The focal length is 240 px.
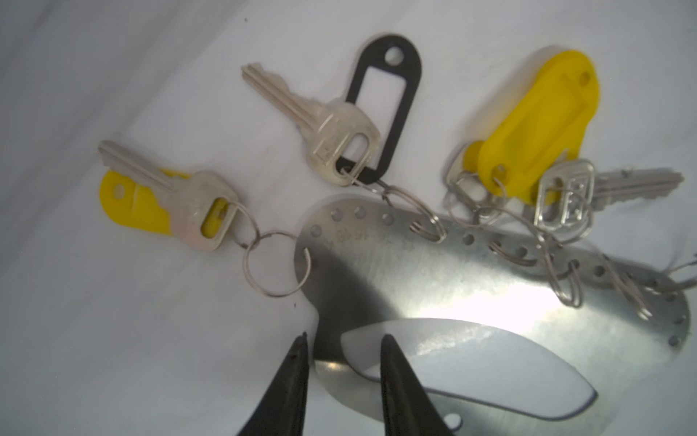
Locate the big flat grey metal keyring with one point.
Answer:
(452, 279)

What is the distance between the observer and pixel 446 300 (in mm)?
97

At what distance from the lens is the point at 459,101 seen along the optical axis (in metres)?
0.089

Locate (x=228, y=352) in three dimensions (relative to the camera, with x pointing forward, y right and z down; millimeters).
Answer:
(101, -48, 54)

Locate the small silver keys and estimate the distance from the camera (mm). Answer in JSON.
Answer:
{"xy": [327, 132], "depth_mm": 89}

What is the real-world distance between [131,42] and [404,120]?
10.2 cm

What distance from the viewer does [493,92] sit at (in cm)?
8.8

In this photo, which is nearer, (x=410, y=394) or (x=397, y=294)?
(x=410, y=394)

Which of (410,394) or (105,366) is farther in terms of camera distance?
(105,366)

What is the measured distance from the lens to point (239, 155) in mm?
92

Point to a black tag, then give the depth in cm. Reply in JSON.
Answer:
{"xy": [413, 90], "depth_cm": 8.7}

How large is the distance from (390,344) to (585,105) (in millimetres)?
104

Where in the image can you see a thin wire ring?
(246, 264)

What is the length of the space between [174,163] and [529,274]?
0.142 m

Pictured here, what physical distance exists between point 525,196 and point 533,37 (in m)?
0.052

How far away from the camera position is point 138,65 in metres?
0.089

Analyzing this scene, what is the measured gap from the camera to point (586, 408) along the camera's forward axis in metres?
0.101

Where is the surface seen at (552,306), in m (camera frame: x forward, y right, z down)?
(0.096, 0.082, 0.035)

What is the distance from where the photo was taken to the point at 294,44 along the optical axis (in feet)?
0.287

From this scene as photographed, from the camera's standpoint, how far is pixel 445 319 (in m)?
0.098
